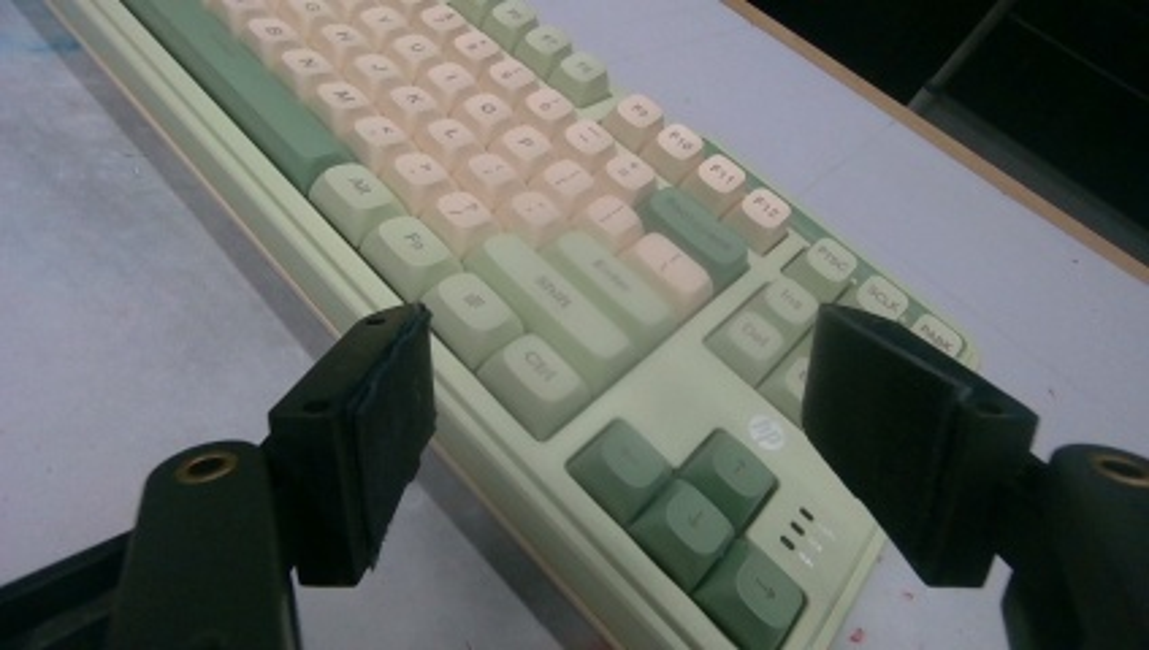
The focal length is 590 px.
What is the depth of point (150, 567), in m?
0.052
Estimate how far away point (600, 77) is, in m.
0.217
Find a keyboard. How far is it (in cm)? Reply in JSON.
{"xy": [421, 144], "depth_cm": 18.0}
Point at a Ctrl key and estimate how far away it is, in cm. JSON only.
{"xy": [532, 380], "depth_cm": 13.6}
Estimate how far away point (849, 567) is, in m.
0.136
